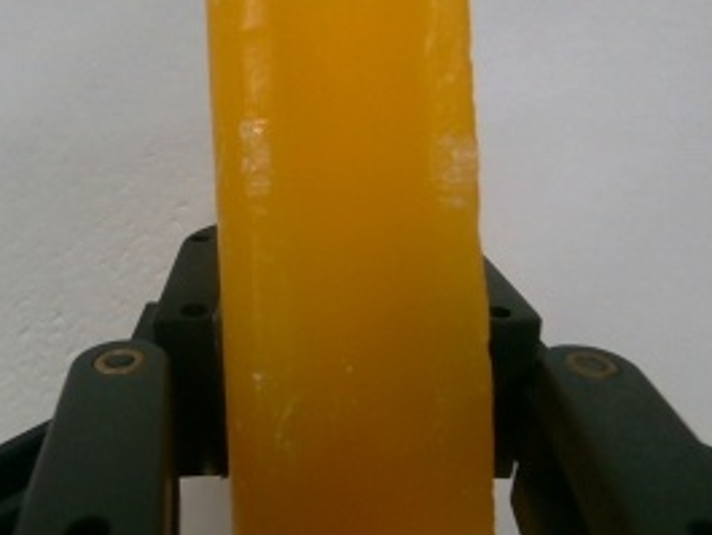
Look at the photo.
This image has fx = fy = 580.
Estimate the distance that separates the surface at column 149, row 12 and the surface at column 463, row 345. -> 12.3 cm
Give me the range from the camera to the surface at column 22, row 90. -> 13.9 cm
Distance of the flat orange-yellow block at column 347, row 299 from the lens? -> 7.5 cm
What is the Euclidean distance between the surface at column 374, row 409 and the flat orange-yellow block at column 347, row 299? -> 1.4 cm
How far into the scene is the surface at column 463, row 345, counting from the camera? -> 7.8 cm
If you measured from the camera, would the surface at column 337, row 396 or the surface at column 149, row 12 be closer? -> the surface at column 337, row 396
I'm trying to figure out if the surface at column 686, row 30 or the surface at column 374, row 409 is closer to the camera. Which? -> the surface at column 374, row 409
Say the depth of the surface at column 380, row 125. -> 7.6 cm
